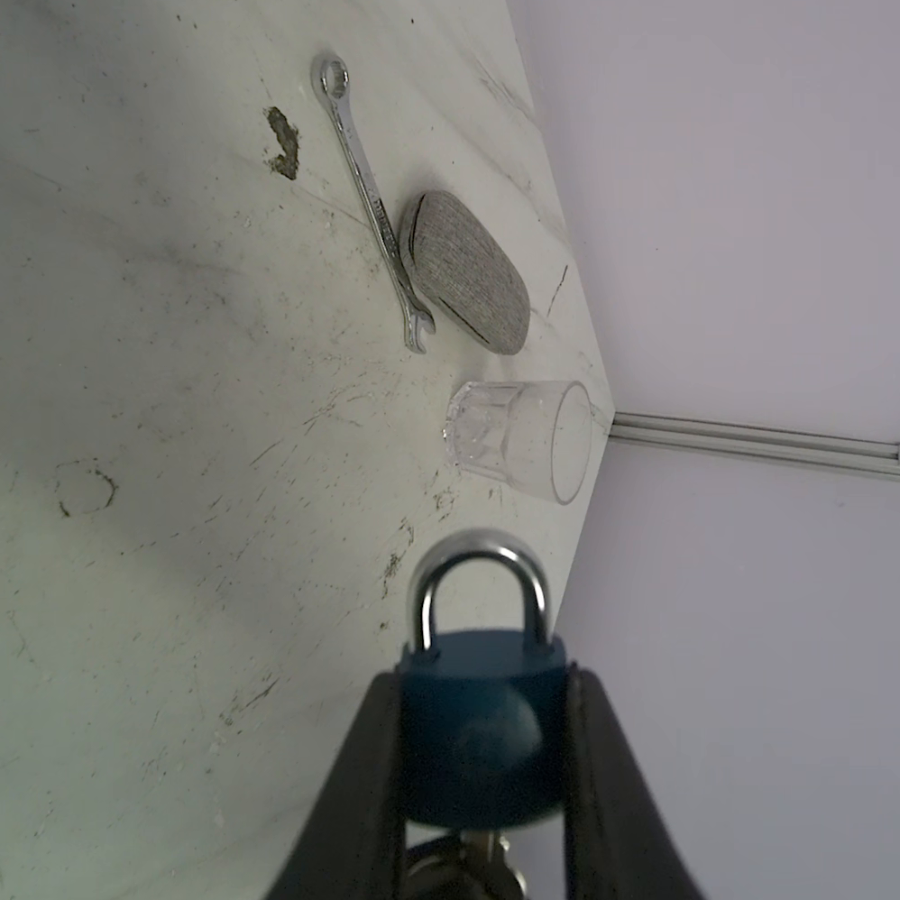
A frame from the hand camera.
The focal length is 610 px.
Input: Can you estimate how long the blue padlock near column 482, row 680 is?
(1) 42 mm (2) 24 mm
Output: (1)
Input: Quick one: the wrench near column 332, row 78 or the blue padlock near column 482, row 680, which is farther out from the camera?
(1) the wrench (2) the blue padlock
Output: (1)
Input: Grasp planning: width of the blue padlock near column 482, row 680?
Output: 24 mm
